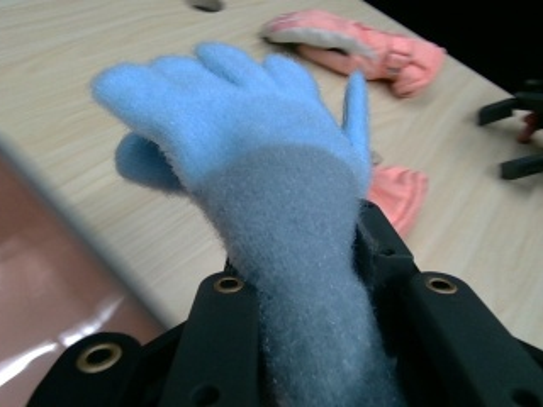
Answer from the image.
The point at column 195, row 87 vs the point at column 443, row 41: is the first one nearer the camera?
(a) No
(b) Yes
b

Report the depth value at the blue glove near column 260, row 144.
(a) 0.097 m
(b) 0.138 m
a

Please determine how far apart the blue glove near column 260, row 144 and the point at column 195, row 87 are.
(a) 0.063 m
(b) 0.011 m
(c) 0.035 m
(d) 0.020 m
c

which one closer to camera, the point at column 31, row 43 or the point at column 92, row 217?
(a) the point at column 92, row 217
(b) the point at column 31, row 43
a

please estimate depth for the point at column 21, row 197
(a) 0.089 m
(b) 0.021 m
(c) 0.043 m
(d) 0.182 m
d

